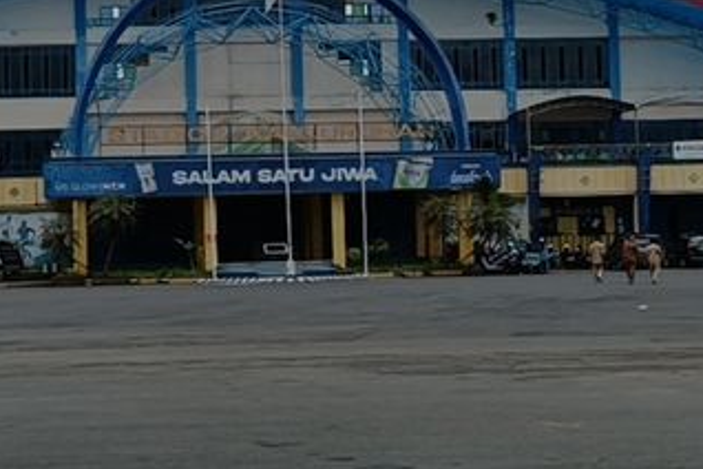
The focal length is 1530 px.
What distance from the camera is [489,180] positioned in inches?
2557

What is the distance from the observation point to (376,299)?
40.0 metres

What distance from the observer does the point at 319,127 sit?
70451 mm

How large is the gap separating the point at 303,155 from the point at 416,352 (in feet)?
140

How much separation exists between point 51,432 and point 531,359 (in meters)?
8.66

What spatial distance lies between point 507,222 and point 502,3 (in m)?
15.2

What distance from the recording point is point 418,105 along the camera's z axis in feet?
238

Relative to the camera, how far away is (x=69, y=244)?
64.6 metres

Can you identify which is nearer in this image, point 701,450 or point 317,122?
point 701,450

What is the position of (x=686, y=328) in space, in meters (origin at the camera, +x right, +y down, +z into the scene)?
(5.69, 1.59, 26.36)

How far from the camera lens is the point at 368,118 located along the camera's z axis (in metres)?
71.4

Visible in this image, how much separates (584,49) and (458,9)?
649cm

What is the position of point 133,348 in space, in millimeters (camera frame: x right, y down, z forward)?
(-3422, 1785, 24134)

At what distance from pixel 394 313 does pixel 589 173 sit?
38.3 m

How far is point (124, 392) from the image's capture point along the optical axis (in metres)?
17.1

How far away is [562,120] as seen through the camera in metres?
73.4

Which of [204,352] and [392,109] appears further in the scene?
[392,109]

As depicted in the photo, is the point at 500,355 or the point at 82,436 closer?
the point at 82,436

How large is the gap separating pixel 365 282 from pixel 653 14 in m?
27.7

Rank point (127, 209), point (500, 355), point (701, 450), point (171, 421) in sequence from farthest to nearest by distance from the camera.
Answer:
point (127, 209) > point (500, 355) > point (171, 421) > point (701, 450)

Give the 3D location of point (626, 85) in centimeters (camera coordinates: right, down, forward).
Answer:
(1349, -733, 7529)

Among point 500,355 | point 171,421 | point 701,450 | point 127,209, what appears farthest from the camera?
point 127,209

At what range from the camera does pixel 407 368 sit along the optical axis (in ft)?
64.5
